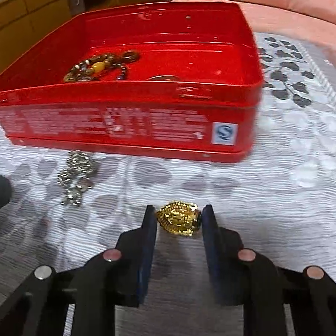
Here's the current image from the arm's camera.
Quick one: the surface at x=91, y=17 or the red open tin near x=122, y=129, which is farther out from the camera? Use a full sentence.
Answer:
Of the red open tin near x=122, y=129 and the surface at x=91, y=17, the more distant from the viewpoint is the surface at x=91, y=17.
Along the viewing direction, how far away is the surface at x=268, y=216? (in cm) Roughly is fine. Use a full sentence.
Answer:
The distance from the camera to the surface at x=268, y=216 is 14 centimeters.
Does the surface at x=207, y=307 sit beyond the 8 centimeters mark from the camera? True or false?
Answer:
True
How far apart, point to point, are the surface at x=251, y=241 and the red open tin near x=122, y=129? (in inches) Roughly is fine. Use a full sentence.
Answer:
The distance from the surface at x=251, y=241 to the red open tin near x=122, y=129 is 4 inches.
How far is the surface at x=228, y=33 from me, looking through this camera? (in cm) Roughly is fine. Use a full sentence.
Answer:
The surface at x=228, y=33 is at a depth of 28 centimeters.
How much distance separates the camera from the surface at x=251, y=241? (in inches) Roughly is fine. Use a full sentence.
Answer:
Looking through the camera, the surface at x=251, y=241 is about 5 inches away.
